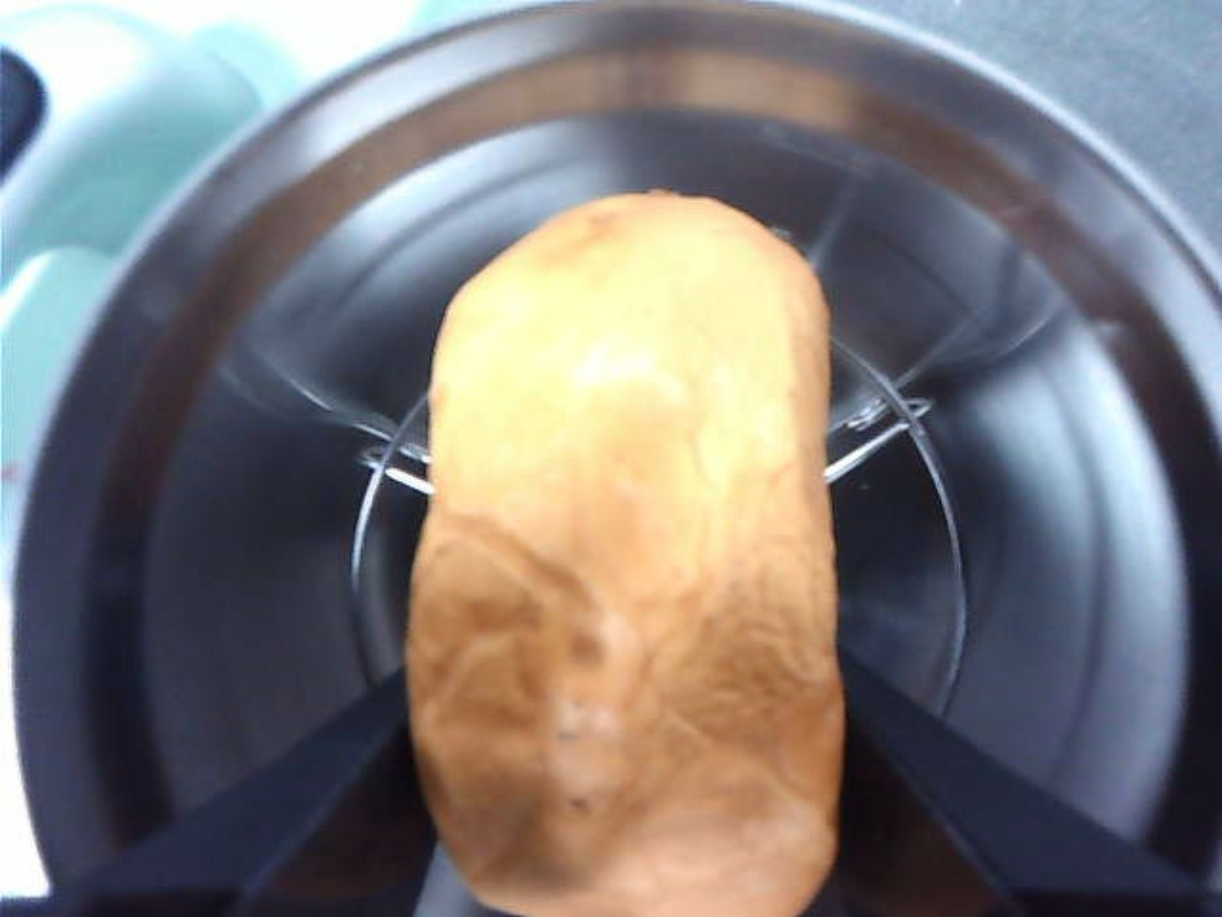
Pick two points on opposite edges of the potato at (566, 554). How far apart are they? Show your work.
Real size: about 4.3 cm
Edge pixels: (417, 554), (835, 554)
Apparent size = 835 - 417 = 418 px
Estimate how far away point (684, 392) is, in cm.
8.3
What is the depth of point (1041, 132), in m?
0.128
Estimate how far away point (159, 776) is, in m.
0.111
